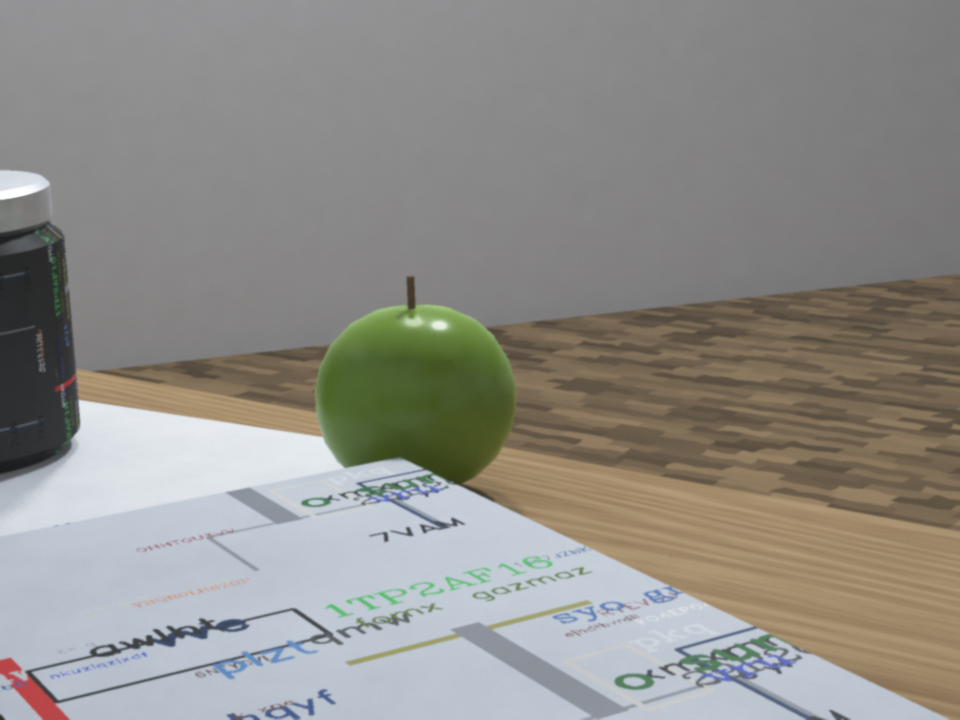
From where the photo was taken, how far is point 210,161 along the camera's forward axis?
11.187 feet

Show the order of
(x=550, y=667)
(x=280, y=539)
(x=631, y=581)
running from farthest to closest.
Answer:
(x=280, y=539) > (x=631, y=581) > (x=550, y=667)

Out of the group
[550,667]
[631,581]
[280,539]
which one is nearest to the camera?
[550,667]

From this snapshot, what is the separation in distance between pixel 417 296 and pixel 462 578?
3155 mm

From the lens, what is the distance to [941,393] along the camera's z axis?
3059mm

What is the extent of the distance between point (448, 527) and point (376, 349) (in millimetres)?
96

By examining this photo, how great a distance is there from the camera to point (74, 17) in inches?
128.92

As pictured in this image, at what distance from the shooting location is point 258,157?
3.439m

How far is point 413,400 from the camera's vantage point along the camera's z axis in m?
0.566

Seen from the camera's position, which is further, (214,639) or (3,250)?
(3,250)

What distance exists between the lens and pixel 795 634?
47.9 cm

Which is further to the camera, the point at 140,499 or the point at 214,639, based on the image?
the point at 140,499

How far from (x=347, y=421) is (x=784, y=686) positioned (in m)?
0.220

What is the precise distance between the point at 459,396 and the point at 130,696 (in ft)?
0.650

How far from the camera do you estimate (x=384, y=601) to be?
17.37 inches

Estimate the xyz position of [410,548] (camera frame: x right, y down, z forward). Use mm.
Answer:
(-18, 48, 477)

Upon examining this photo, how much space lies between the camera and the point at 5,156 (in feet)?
10.774

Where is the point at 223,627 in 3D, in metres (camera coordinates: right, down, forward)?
(-0.059, 0.061, 0.429)

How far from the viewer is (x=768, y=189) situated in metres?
3.815

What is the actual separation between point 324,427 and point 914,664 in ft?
0.679

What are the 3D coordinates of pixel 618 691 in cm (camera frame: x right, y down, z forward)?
(2.9, 6.8, 38.6)

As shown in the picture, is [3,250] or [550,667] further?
[3,250]

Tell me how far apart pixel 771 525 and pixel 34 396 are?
251mm
